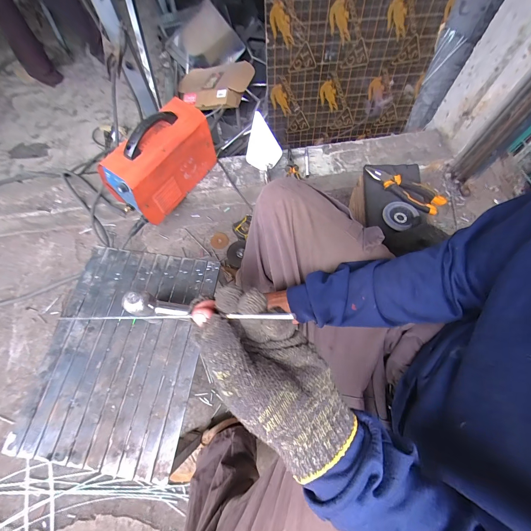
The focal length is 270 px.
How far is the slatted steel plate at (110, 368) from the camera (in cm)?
45.1
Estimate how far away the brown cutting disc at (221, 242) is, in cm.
96.0
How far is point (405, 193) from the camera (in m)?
0.628
